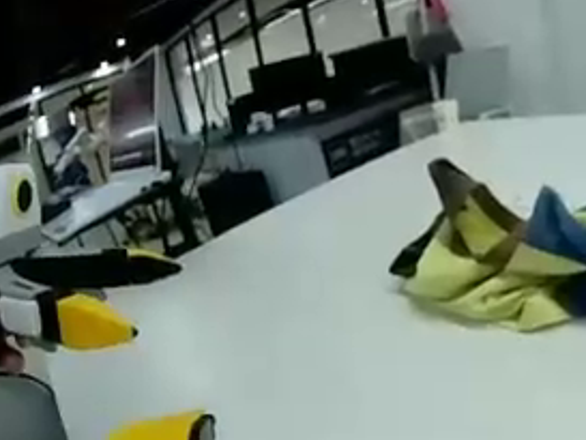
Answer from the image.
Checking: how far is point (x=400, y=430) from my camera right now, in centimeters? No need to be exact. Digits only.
26
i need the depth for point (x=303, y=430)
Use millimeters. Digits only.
294
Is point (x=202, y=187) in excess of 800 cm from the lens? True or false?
False
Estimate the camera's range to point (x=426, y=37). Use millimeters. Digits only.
2596
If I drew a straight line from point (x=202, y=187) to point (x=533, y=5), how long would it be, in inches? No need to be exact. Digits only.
94
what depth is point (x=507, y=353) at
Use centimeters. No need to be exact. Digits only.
29
